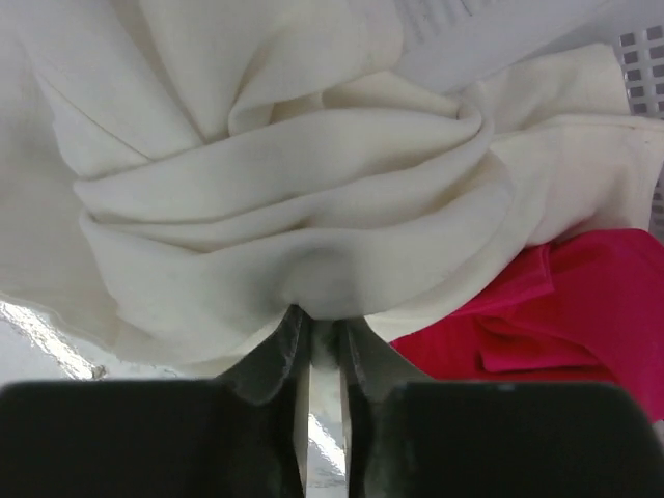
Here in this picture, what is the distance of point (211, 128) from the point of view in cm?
14.0

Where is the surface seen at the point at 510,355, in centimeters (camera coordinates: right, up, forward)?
(10.5, -6.1, 23.3)

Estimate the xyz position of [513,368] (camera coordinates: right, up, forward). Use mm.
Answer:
(107, -70, 237)

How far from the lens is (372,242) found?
0.131 metres

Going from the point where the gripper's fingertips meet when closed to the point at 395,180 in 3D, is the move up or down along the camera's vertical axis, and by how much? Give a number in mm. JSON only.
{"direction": "up", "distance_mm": 45}

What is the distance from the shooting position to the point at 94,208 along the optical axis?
0.144 m

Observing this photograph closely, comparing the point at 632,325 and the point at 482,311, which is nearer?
the point at 632,325

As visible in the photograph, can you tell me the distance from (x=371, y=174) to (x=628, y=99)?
18.1cm

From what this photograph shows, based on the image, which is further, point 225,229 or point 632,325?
point 632,325

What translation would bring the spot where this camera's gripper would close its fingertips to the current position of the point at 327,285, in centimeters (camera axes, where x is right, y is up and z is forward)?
(0.1, 0.9, -1.6)

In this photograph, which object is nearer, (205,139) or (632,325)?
(205,139)

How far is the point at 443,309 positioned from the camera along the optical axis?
0.172 meters

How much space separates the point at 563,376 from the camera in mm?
213

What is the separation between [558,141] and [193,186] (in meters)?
0.186

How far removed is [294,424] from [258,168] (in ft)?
0.303

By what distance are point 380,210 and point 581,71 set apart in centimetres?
17.4

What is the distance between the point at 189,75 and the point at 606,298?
212 mm

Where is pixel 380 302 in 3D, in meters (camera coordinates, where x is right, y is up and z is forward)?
(0.017, -0.018, 0.139)

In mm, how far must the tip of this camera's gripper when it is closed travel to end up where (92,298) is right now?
121

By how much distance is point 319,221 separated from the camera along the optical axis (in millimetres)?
136

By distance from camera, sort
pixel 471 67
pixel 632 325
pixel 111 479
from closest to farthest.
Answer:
pixel 111 479
pixel 632 325
pixel 471 67

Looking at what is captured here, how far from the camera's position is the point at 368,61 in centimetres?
14.7

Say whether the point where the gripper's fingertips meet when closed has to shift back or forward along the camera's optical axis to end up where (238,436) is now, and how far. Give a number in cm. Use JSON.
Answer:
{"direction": "back", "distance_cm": 10.8}

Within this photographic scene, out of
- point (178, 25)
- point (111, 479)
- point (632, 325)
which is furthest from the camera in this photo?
point (632, 325)

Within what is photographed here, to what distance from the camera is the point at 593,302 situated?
20.1 cm

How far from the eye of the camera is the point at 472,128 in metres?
0.164
